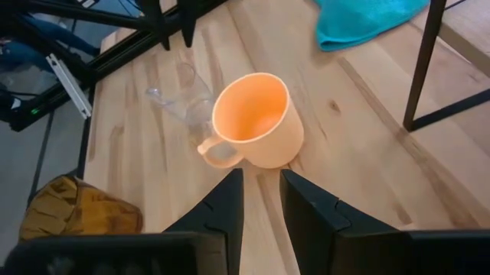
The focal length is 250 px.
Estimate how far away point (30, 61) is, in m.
2.28
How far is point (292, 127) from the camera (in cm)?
26.4
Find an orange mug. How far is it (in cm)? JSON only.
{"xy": [257, 124], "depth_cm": 32.0}
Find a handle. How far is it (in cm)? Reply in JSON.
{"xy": [220, 163], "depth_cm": 33.7}
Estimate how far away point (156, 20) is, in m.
0.27
